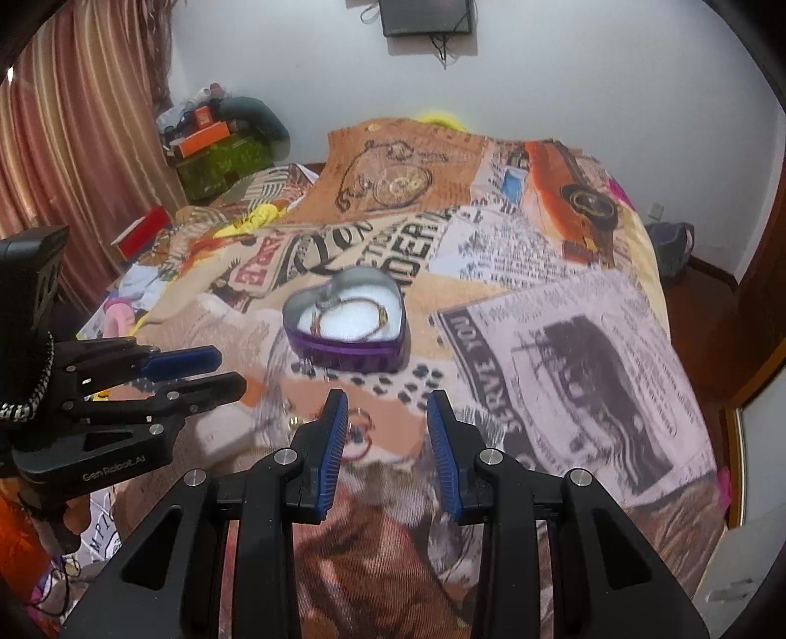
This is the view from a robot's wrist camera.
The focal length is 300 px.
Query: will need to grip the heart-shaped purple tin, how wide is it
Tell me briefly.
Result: Somewhere near 9.6 centimetres.
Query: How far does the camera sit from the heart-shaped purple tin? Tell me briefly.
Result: Approximately 21.9 centimetres.
